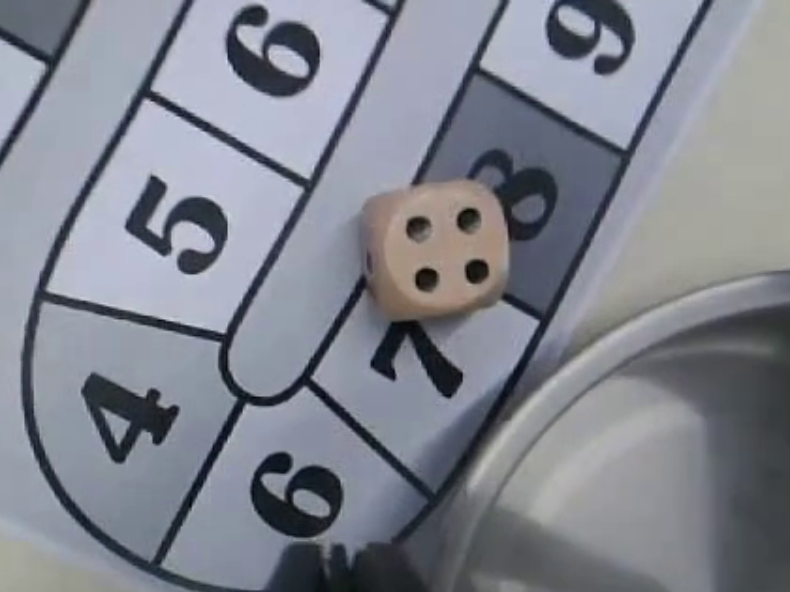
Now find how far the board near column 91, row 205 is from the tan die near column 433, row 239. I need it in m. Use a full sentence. The straight-line distance between the tan die near column 433, row 239 and the board near column 91, row 205 is 0.083 m.
